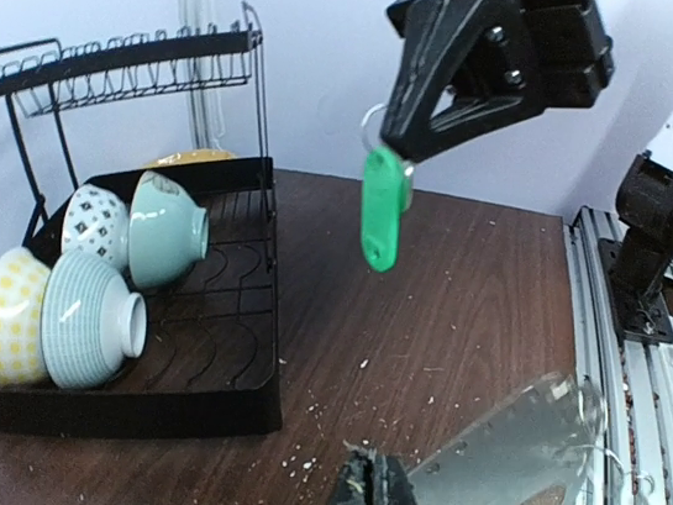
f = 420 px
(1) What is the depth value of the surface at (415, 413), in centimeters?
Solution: Estimated at 29.0 cm.
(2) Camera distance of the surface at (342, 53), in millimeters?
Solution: I'd estimate 627 mm.
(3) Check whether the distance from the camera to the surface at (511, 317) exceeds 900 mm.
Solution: Nope
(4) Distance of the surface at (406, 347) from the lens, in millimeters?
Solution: Approximately 349 mm.
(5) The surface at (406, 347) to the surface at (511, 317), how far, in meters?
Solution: It comes to 0.114 m.
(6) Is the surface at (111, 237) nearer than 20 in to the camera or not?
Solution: Yep
